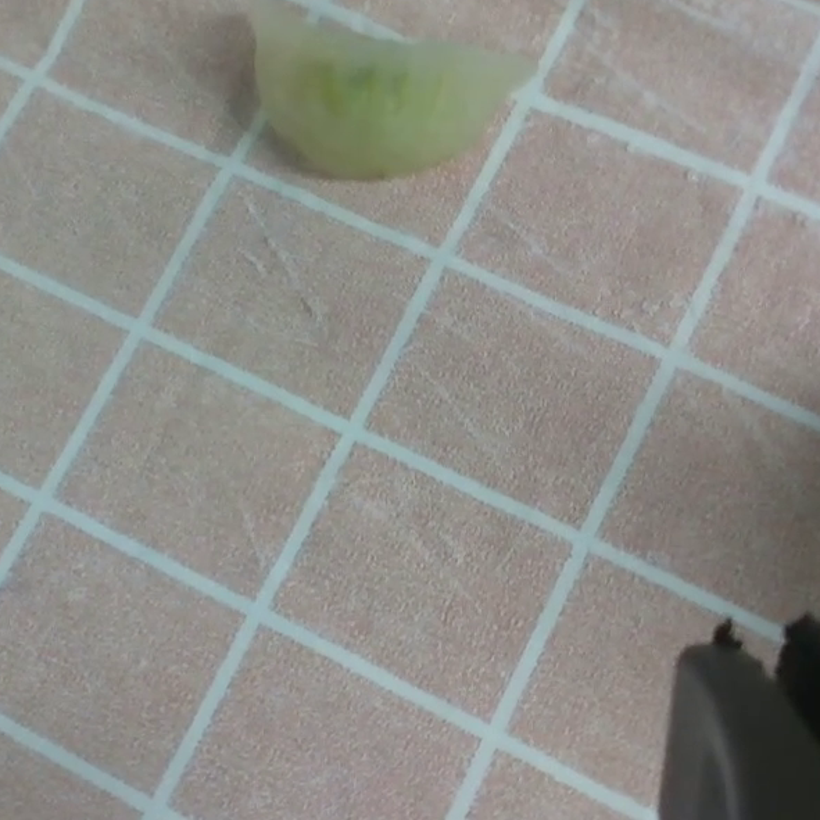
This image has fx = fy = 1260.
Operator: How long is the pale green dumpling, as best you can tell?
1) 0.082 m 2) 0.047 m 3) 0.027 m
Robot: 2
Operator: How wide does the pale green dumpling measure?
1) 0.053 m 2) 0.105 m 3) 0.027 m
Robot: 3
